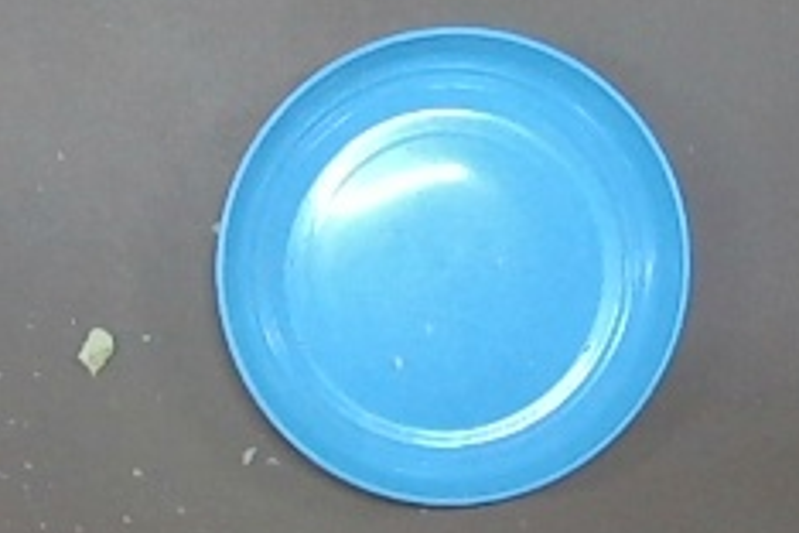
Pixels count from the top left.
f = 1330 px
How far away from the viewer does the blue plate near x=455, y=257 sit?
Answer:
Around 57.0 centimetres
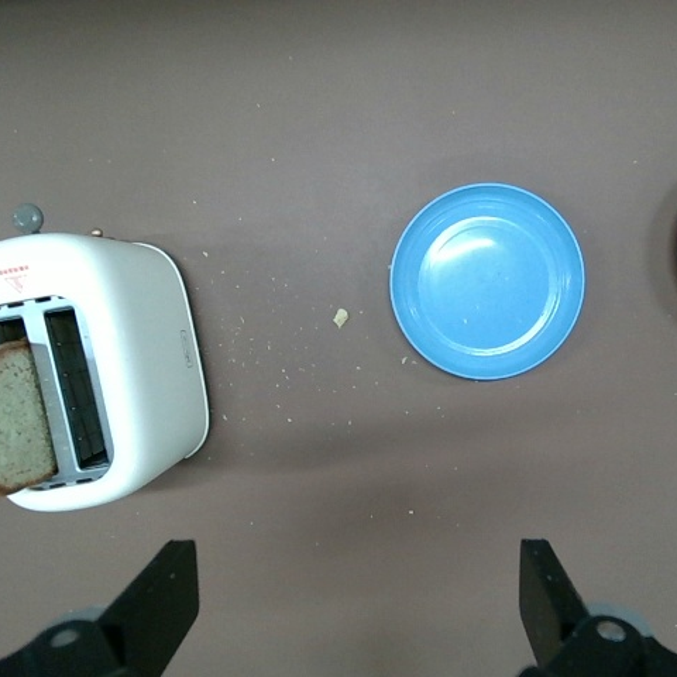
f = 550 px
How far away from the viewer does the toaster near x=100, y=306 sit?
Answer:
Around 42.3 centimetres
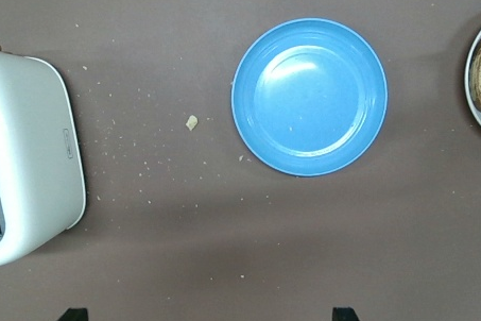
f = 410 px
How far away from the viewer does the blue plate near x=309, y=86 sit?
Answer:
Around 53.7 centimetres
